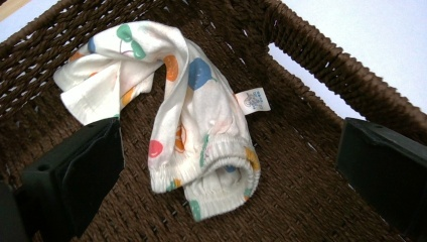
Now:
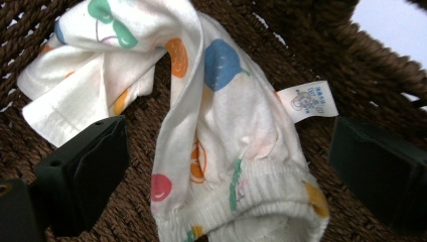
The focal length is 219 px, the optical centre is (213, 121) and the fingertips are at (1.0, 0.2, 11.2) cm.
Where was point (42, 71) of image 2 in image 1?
[75, 70]
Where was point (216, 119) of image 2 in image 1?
[194, 108]
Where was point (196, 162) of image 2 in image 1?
[179, 139]
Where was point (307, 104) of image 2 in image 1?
[253, 102]
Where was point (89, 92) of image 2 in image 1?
[106, 87]
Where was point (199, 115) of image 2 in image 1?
[183, 105]
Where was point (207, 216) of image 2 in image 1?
[185, 174]
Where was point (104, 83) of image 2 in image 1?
[119, 81]
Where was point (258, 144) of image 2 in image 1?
[220, 124]
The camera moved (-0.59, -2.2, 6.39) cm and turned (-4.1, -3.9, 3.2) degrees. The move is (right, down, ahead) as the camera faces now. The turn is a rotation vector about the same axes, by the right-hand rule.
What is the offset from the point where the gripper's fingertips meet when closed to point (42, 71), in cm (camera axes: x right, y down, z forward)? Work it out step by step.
In image 1: (75, 70)
Lens distortion: small
Without the rotation = (75, 70) rotated by (4.1, 3.9, -3.2) degrees = (90, 63)
Shift in x = 90 - 42 = 48 px
Pixels from centre = 90 - 213 = -123 px
Depth = (focal length * move right - pixels from centre * move ahead) / shift = (219 * (-0.59) - (-123) * 6.39) / 48 = (-129.21 - (-785.97)) / 48 = 656.76 / 48 = 13.7 cm
Right of the camera = (x - centre x) * depth / focal length = (42 - 213) * 13.7 / 219 = -10.7 cm
Down from the camera = (y - centre y) * depth / focal length = (71 - 121) * 13.7 / 219 = -3.1 cm
Offset = (right, down, depth) - fingertips = (-10.7, -3.1, 13.7) - (1.0, 0.2, 11.2) = (-11.7, -3.3, 2.5) cm
If I closed now, would that point be between the fingertips? no
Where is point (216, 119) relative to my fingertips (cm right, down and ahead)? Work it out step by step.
In image 1: (194, 108)
Lens distortion: small
Without the rotation = (194, 108) rotated by (4.1, 3.9, -3.2) degrees = (208, 93)
Shift in y = 93 - 119 = -26 px
Pixels from centre = 93 - 121 = -28 px
Depth = (focal length * move down - pixels from centre * move ahead) / shift = (219 * (-2.2) - (-28) * 6.39) / (-26) = (-481.8 - (-178.92)) / (-26) = -302.88 / (-26) = 11.6 cm
Right of the camera = (x - centre x) * depth / focal length = (216 - 213) * 11.6 / 219 = 0.2 cm
Down from the camera = (y - centre y) * depth / focal length = (119 - 121) * 11.6 / 219 = -0.1 cm
Offset = (right, down, depth) - fingertips = (0.2, -0.1, 11.6) - (1.0, 0.2, 11.2) = (-0.8, -0.3, 0.4) cm
If I closed now, would that point be between the fingertips? maybe
